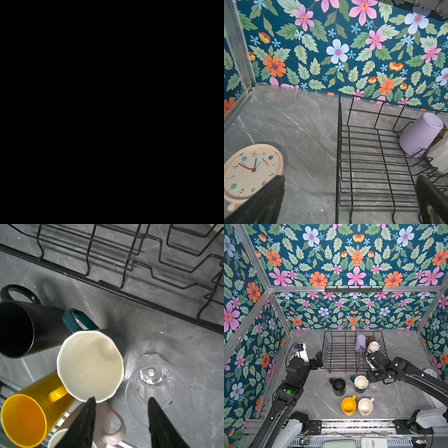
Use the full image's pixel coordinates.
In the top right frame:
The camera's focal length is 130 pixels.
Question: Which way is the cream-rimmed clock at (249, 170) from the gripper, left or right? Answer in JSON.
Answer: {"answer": "left"}

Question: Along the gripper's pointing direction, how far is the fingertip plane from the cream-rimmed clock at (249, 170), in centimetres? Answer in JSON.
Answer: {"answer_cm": 15.7}

